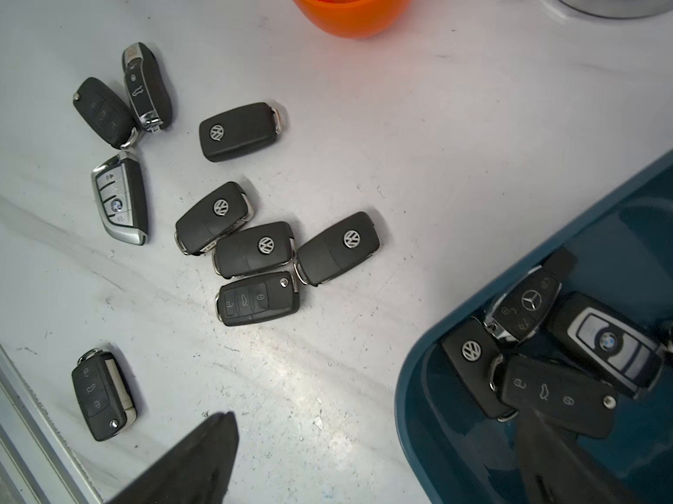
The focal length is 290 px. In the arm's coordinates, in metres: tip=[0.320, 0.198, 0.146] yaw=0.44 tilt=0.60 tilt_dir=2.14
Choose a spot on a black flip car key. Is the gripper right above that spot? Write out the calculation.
Black flip car key: at (102, 110)
Spot straight below the gripper: (389, 355)
Error right in the image ≈ -0.251 m
Error up in the image ≈ 0.194 m
Image right, in the arm's axes = (cos(yaw), sin(yaw)) = (cos(0.44), sin(0.44)) = (0.905, 0.426)
Image up, in the arm's axes = (-sin(yaw), cos(yaw)) = (-0.426, 0.905)
Move = error right × image right + error up × image up = -0.251 × (0.905, 0.426) + 0.194 × (-0.426, 0.905) = (-0.310, 0.069) m
New position = tip + move = (0.320, 0.198) + (-0.310, 0.069) = (0.010, 0.267) m
Distance to move = √((-0.310)² + 0.069²) = 0.318 m
Lined up (within 0.02 m)? 0.318 ≥ 0.02, so no
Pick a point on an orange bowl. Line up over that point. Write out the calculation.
Orange bowl: at (355, 18)
Spot straight below the gripper: (389, 355)
Error right in the image ≈ -0.018 m
Error up in the image ≈ 0.214 m
Image right, in the arm's axes = (cos(yaw), sin(yaw)) = (cos(0.44), sin(0.44)) = (0.905, 0.426)
Image up, in the arm's axes = (-sin(yaw), cos(yaw)) = (-0.426, 0.905)
Move = error right × image right + error up × image up = -0.018 × (0.905, 0.426) + 0.214 × (-0.426, 0.905) = (-0.107, 0.186) m
New position = tip + move = (0.320, 0.198) + (-0.107, 0.186) = (0.213, 0.384) m
Distance to move = √((-0.107)² + 0.186²) = 0.215 m
Lined up before the move (within 0.02 m)? 0.215 ≥ 0.02, so no
